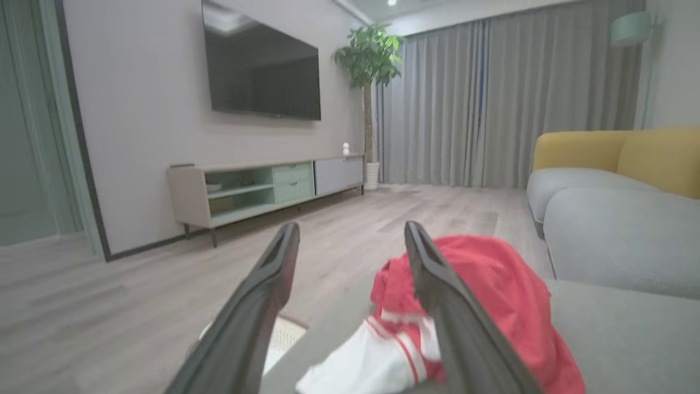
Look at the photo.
depth reading for the garment at [491, 295]: 0.25m
range to point [543, 40]: 2.91m
point [133, 280] camera range: 1.30m
distance to point [222, 286] minus distance to point [487, 286]: 0.97m
camera-to-point [120, 200] distance: 1.55m
point [486, 104] depth from viewpoint: 3.33m
